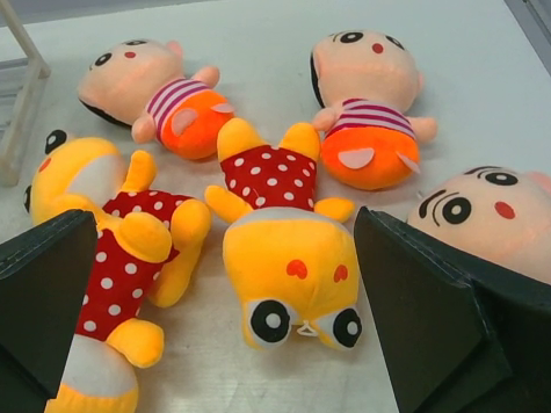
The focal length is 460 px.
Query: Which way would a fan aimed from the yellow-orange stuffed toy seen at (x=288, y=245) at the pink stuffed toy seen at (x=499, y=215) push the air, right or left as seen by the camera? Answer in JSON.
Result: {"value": "right"}
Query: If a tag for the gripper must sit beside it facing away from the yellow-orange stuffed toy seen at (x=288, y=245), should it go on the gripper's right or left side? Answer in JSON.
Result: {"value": "left"}
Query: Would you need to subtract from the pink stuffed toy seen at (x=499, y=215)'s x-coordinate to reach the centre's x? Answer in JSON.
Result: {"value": "yes"}
